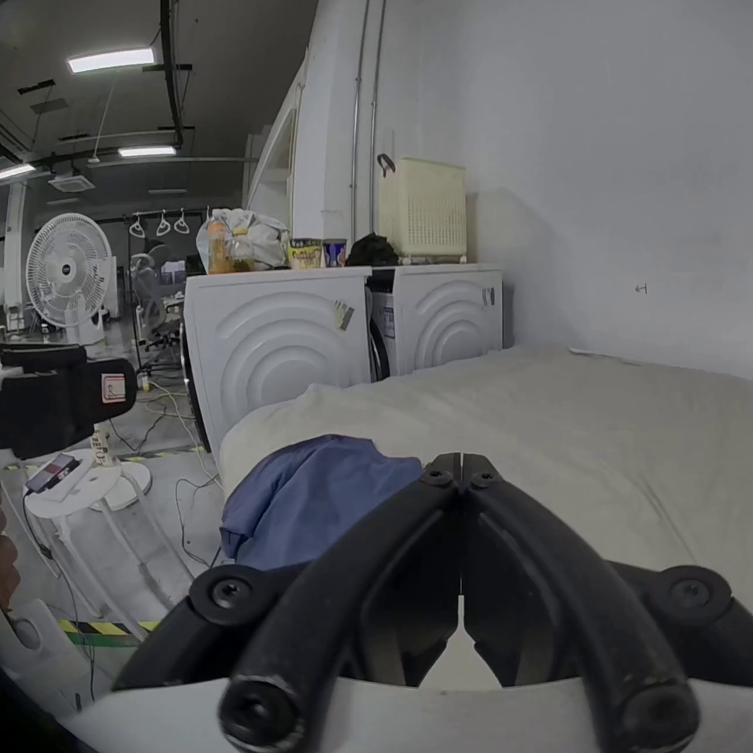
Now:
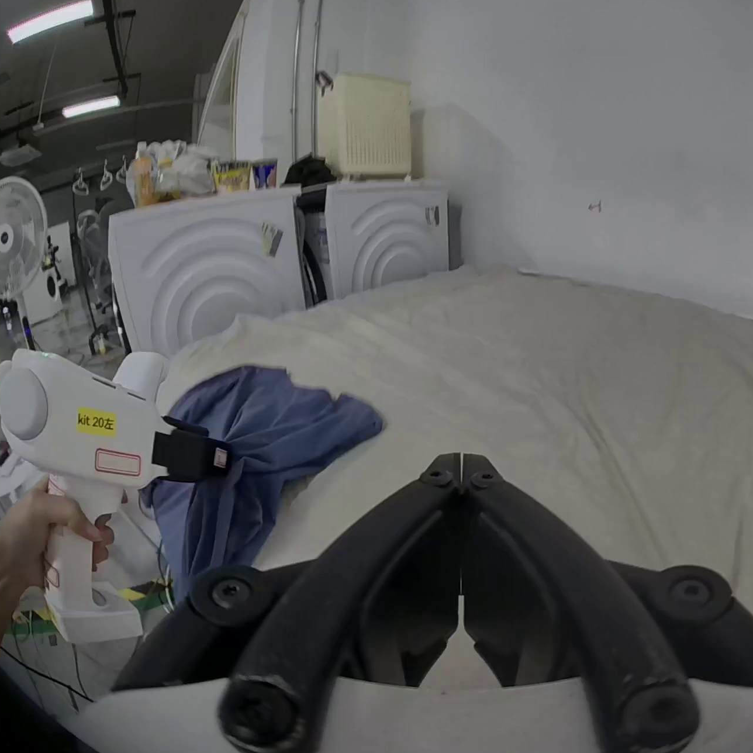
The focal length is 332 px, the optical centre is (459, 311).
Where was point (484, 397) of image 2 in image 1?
[557, 471]
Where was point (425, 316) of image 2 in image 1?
[492, 396]
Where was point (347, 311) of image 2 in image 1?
[417, 388]
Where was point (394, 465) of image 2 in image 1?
hidden
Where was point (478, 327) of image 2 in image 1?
[542, 407]
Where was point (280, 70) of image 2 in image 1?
[340, 146]
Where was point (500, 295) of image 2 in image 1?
[557, 376]
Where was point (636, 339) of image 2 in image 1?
[684, 415]
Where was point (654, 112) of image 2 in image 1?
[693, 195]
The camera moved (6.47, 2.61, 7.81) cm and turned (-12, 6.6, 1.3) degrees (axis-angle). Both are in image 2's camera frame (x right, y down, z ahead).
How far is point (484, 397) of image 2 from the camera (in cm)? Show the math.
Match in image 1: (557, 471)
Lens distortion: too large to triangulate
Depth by eye ~ 43.9 cm
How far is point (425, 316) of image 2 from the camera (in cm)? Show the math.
Match in image 1: (492, 396)
Lens distortion: small
With the camera's turn undone = (492, 396) rotated by (12, -6.6, -1.3) degrees = (454, 324)
Shift in x = 454 - 425 = 29 px
Pixels from centre = 454 - 459 = -5 px
Depth = (focal length * move right - pixels from centre * move ahead) / shift = (332 * 6.47 - (-5) * 7.81) / 29 = (2148.04 - (-39.05)) / 29 = 2187.09 / 29 = 75.4 cm
